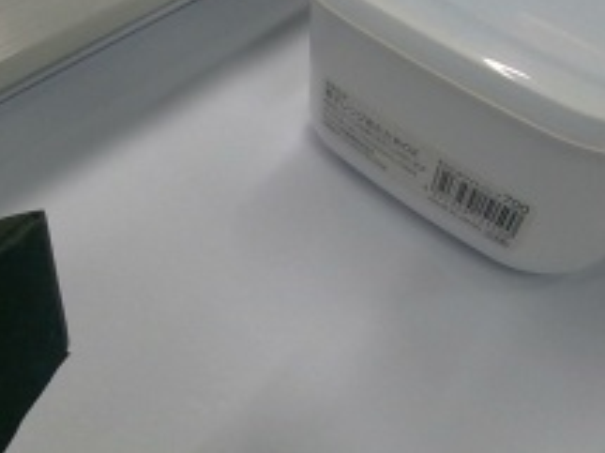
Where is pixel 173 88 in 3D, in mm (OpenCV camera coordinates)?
(-47, -49, 222)

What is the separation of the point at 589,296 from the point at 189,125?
0.138m

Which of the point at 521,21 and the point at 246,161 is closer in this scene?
the point at 521,21

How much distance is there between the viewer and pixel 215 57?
234mm

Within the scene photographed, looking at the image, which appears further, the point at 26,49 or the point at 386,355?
the point at 26,49

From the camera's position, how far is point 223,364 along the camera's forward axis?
15.6 cm

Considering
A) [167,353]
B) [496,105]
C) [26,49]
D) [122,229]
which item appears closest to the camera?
[496,105]

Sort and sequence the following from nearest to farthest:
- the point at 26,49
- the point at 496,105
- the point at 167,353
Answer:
1. the point at 496,105
2. the point at 167,353
3. the point at 26,49

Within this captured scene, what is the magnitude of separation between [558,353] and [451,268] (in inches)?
1.45

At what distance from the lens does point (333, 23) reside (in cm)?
15.9

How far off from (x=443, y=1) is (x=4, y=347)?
0.392 ft

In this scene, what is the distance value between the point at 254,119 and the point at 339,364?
96 mm

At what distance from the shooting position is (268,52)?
238mm

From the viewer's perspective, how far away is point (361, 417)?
0.486 feet

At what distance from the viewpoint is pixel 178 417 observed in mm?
146

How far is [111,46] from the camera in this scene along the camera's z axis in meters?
0.235

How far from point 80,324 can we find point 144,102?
0.089 meters

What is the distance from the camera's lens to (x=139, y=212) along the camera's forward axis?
18.6 cm

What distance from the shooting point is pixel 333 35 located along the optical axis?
16.2 centimetres

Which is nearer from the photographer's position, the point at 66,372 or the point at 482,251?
the point at 66,372

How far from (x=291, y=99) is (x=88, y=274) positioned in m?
0.095

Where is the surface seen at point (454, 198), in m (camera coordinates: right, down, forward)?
(0.041, -0.008, 0.167)

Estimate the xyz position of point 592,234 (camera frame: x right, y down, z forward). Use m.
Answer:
(0.073, 0.002, 0.154)
